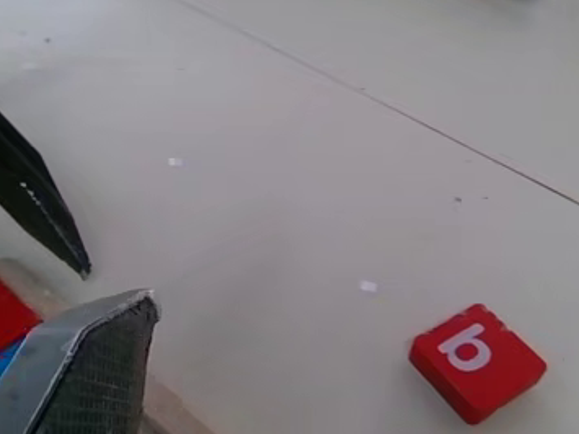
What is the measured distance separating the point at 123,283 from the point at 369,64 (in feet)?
0.588

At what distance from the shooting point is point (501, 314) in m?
0.218

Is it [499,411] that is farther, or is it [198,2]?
[198,2]

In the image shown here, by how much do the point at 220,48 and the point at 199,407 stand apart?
0.642 ft

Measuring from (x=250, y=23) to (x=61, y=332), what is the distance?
0.942ft

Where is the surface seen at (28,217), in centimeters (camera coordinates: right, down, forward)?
(-8.3, 0.0, 20.4)

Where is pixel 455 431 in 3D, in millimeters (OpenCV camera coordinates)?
(48, 62, 183)

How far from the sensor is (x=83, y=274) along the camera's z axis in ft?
0.664

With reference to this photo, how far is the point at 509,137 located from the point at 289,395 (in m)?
0.169

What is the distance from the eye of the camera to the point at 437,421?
185 millimetres

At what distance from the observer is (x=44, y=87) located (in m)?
0.273

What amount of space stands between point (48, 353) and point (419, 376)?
0.478 ft

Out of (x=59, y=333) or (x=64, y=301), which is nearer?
(x=59, y=333)

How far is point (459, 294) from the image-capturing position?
0.222m

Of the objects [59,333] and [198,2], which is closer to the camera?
[59,333]

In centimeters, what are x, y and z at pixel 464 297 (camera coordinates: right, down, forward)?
(6.0, 2.8, 22.1)

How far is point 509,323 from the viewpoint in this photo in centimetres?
21.5

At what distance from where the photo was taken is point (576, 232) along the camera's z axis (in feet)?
0.823

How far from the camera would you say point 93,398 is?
74 millimetres

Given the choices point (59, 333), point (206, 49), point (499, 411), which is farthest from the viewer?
point (206, 49)

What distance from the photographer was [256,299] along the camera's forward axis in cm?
20.8

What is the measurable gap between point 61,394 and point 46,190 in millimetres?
148

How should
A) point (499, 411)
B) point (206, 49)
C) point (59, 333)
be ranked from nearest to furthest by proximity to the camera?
point (59, 333), point (499, 411), point (206, 49)
